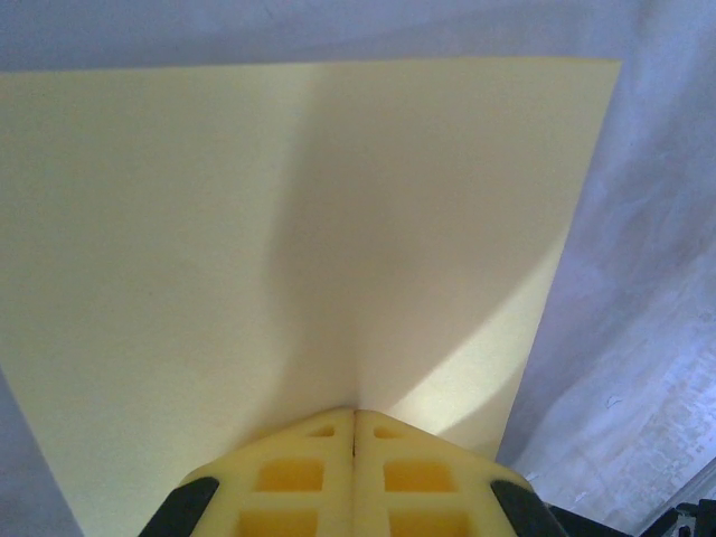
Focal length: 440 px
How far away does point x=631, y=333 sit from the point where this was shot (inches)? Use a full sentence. Seen from the camera, point x=631, y=333 lies at a depth of 6.6in.
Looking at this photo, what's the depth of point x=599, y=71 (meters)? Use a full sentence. In camera coordinates, point x=599, y=71 has a depth of 0.089m.
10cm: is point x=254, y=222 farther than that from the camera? no
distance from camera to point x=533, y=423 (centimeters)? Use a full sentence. From the lens, point x=533, y=423 is about 15.0cm away.
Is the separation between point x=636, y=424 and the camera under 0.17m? no
